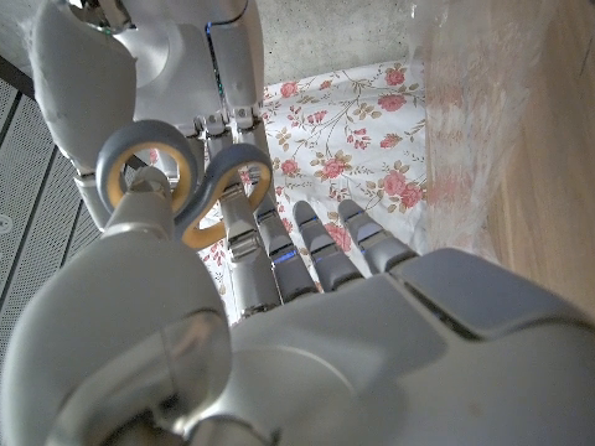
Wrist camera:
Operator: depth of pixel (10, 219)
(in cm) A rough figure will do. Tell me briefly.
Robot: I'd estimate 103 cm.
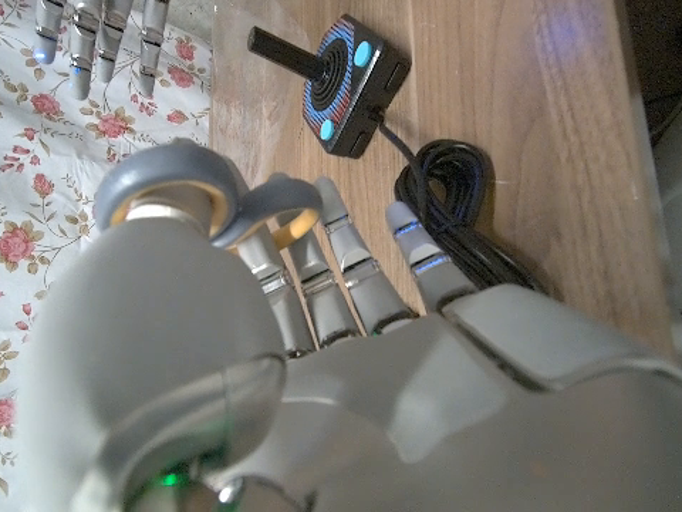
Operator: depth of pixel (499, 64)
(in cm) A rough figure will do. Tell me briefly.
Robot: I'd estimate 21 cm.
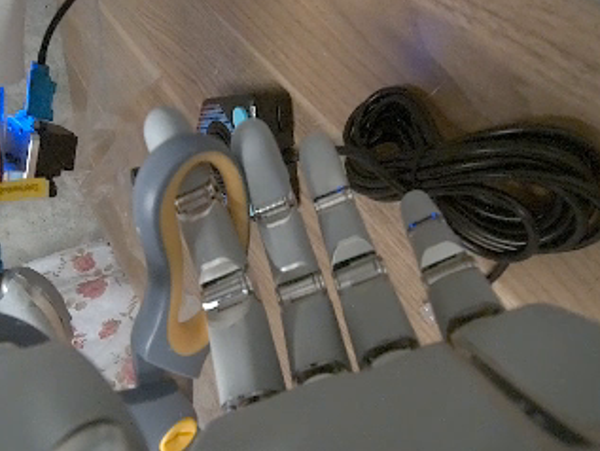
Operator: depth of pixel (296, 31)
(in cm) A rough figure will do. Tell me briefly.
Robot: I'd estimate 30 cm.
